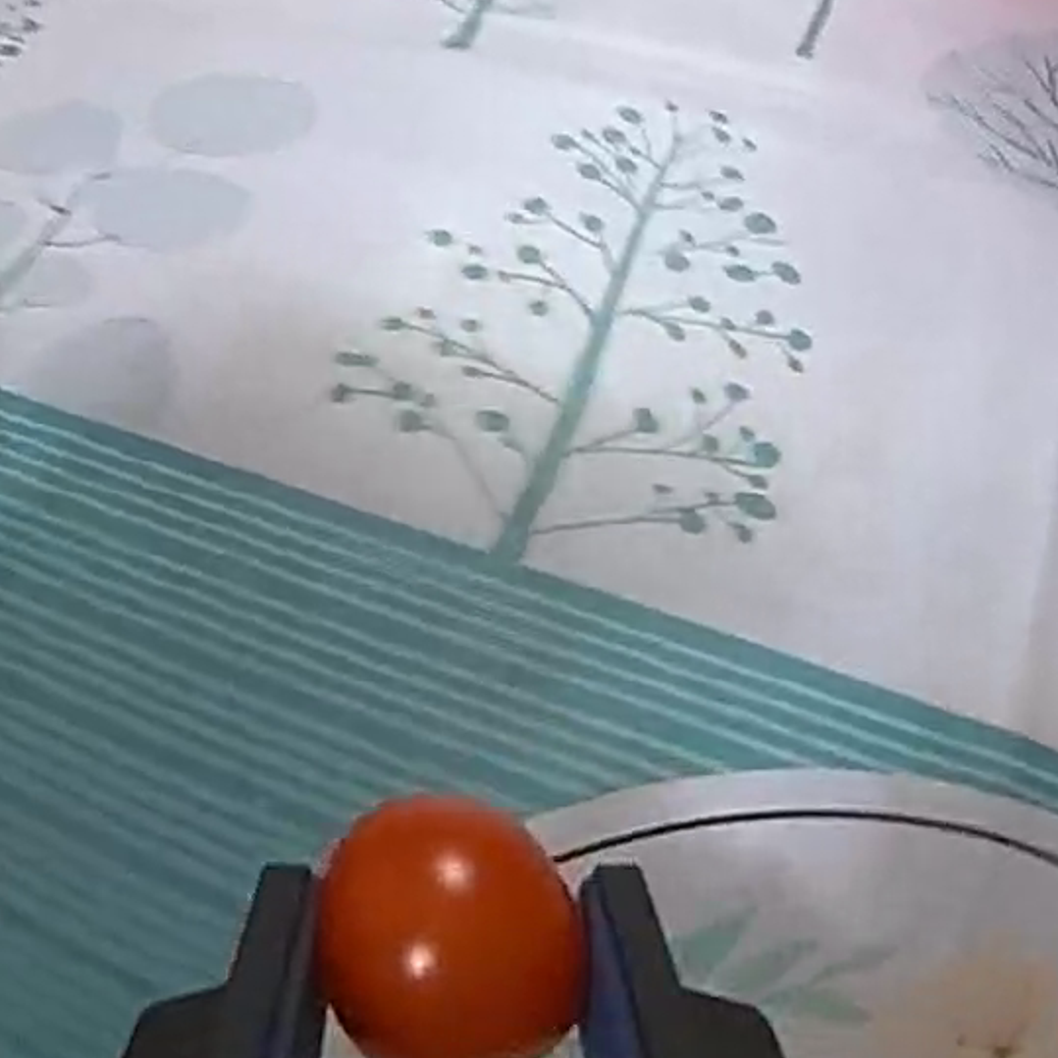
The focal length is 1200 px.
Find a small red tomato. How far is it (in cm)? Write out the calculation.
Pixel: (448, 941)
Opposite edges: (317, 941), (581, 941)
Apparent size = 581 - 317 = 264 px
True size ≈ 2.5 cm
Distance from the camera = focal length · true size / apparent size = 1200 · 2.5 / 264 = 11.4 cm
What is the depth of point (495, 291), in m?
0.226
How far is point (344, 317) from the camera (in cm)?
22.6
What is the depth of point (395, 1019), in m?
0.105
